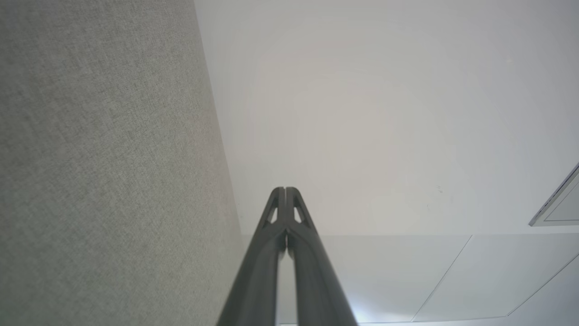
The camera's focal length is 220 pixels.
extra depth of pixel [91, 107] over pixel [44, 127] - 3 centimetres.
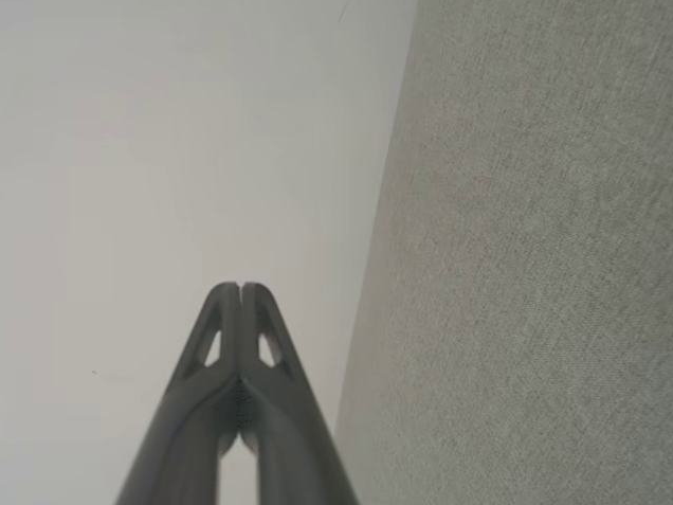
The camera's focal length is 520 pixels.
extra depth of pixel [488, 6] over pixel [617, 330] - 7 centimetres.
